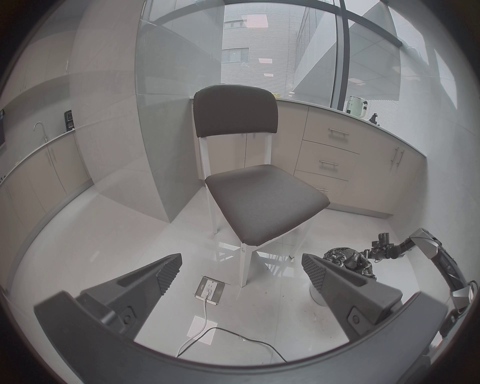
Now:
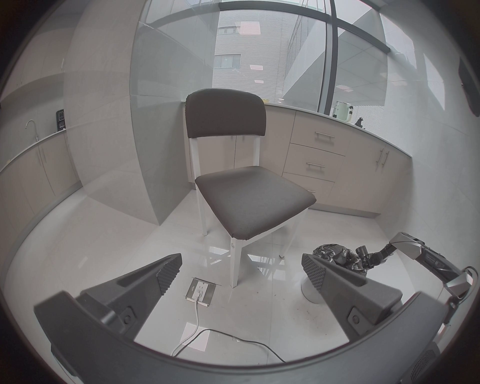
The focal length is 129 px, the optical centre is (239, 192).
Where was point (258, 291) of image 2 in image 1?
[266, 292]
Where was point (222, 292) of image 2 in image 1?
[231, 291]
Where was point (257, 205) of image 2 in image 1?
[268, 208]
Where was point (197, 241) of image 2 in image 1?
[207, 239]
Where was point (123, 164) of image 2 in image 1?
[133, 164]
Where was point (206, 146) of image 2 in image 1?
[216, 143]
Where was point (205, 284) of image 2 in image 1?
[215, 283]
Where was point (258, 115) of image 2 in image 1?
[269, 112]
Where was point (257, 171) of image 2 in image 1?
[268, 171]
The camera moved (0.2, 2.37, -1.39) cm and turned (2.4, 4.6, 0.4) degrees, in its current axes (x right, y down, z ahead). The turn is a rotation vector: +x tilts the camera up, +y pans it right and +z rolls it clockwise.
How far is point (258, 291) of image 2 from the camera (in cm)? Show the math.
In image 1: (266, 292)
Lens distortion: too large to triangulate
Estimated depth ~ 53.2 cm
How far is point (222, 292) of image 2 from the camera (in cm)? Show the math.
In image 1: (231, 291)
Lens distortion: too large to triangulate
Estimated depth ~ 51.8 cm
